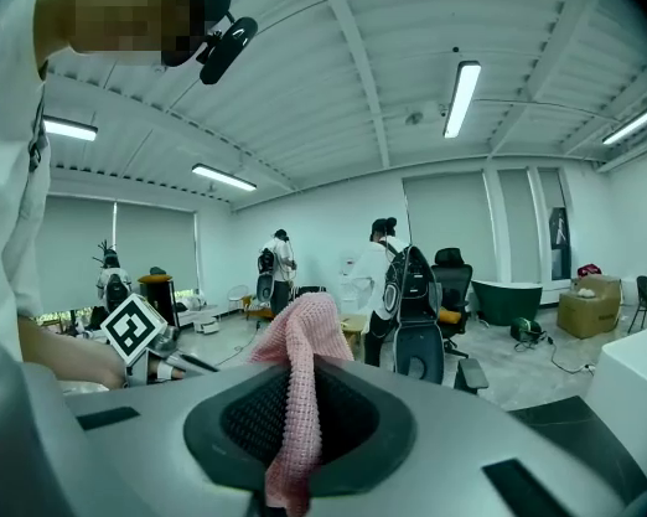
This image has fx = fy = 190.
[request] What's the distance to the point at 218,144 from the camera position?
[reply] I'd estimate 206.8 centimetres.
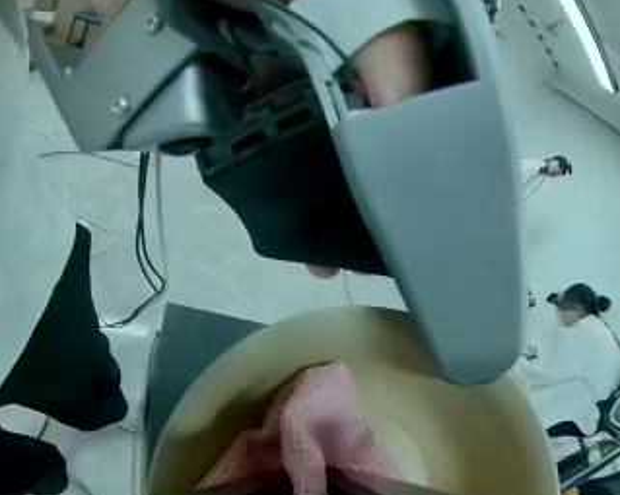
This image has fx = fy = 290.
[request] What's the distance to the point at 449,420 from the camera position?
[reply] I'd estimate 10.5 centimetres.
